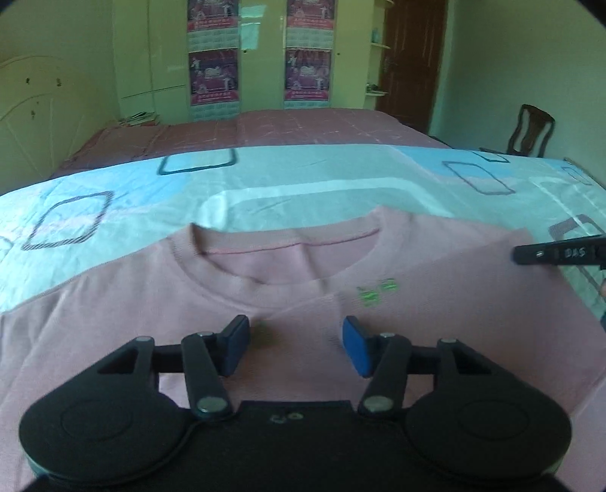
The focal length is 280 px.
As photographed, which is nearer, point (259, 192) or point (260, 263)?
point (260, 263)

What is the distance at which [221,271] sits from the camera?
191 millimetres

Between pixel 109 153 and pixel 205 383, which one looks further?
pixel 109 153

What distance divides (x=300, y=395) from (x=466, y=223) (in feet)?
0.78

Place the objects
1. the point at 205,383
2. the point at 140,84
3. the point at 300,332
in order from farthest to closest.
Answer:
1. the point at 140,84
2. the point at 300,332
3. the point at 205,383

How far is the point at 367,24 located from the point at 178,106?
1728mm

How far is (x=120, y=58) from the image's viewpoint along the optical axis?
144.6 cm

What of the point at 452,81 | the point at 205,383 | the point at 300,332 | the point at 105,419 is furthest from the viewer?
the point at 452,81

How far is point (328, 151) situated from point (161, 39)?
2141 mm

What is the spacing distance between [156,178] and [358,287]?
0.28 m

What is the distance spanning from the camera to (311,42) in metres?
1.78

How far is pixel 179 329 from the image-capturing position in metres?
0.15

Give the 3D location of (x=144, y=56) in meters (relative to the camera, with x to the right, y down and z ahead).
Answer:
(-1.170, -1.548, 1.515)

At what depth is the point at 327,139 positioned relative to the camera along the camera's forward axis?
114.5 cm

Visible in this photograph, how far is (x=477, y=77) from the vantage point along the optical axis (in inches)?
81.67

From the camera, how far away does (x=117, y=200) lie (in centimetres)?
27.2

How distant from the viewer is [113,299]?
0.17m

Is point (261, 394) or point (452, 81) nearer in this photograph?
point (261, 394)

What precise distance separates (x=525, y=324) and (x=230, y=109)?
2346 mm

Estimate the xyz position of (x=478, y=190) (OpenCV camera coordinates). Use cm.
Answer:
(25.7, -9.4, 33.1)

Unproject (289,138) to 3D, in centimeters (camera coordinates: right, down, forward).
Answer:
(-3.0, -50.4, 112.1)

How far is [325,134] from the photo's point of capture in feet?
3.96

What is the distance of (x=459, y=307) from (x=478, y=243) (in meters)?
0.09
